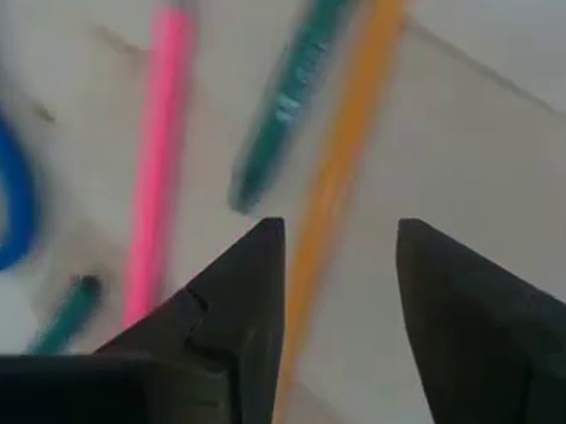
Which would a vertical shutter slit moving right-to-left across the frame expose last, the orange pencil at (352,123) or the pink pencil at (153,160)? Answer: The pink pencil.
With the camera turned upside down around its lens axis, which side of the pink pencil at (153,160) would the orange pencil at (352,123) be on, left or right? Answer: Left.
